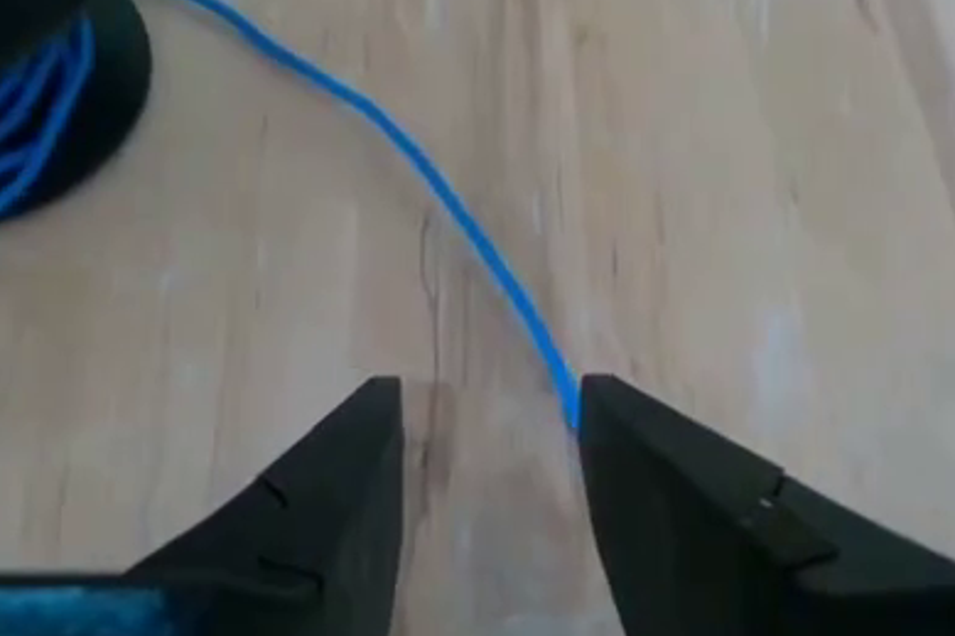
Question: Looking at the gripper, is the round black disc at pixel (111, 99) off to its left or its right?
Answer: I'm going with left.

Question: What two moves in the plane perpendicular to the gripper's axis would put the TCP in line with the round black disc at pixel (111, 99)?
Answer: Move 6.4 cm left and 3.6 cm up.

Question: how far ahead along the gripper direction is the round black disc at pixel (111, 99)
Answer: Approx. 4.9 cm.

